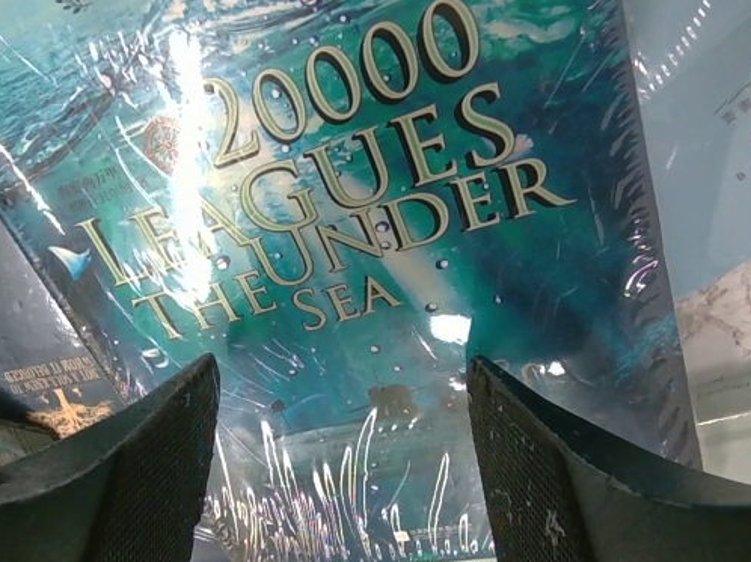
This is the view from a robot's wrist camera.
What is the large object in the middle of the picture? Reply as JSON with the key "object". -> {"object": "book"}
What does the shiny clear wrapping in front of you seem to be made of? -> It seems to be made of clear plastic film.
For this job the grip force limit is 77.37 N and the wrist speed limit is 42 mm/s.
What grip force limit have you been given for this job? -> The grip force limit is 77.37 N.
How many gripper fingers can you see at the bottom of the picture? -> You can see two gripper fingers.
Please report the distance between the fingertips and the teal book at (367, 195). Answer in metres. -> 0.05 m
